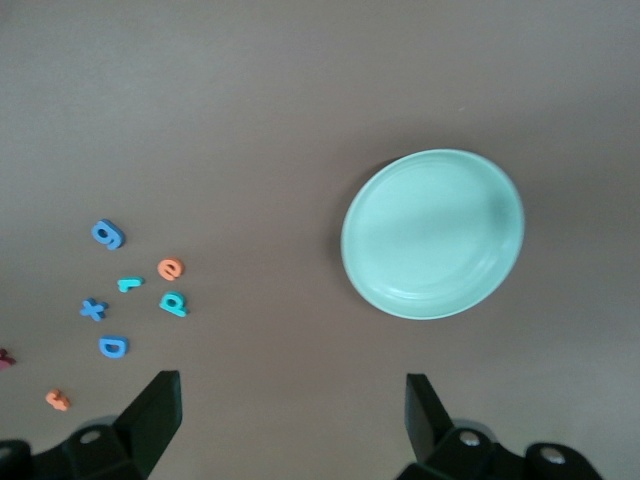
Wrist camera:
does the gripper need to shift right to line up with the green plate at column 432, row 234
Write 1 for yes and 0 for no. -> 1
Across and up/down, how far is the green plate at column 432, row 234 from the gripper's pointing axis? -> right 0.139 m, up 0.035 m
